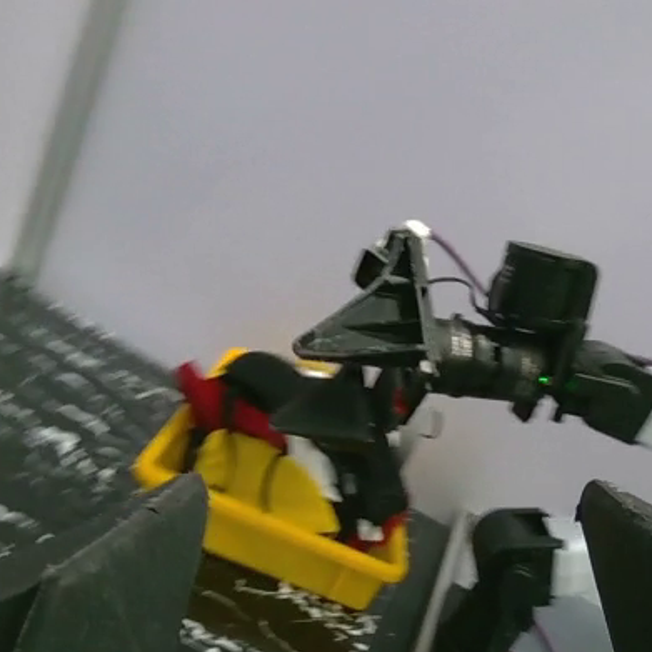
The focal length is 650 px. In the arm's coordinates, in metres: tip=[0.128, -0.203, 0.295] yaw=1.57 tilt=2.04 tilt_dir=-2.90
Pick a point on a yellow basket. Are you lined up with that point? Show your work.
Yellow basket: pixel (265, 542)
Spot straight below the gripper: below the image
Error right in the image ≈ 0.000 m
Error up in the image ≈ 0.353 m
Image right, in the arm's axes = (cos(yaw), sin(yaw)) = (cos(1.57), sin(1.57)) = (0.001, 1.000)
Image up, in the arm's axes = (-sin(yaw), cos(yaw)) = (-1.000, 0.001)
Move = error right · image right + error up · image up = 0.000 · (0.001, 1.000) + 0.353 · (-1.000, 0.001) = (-0.353, 0.000) m
New position = tip + move = (0.128, -0.203) + (-0.353, 0.000) = (-0.225, -0.203) m
Length of the move = √((-0.353)² + 0.000²) = 0.353 m
Lined up (within 0.02 m)? 0.353 ≥ 0.02, so no
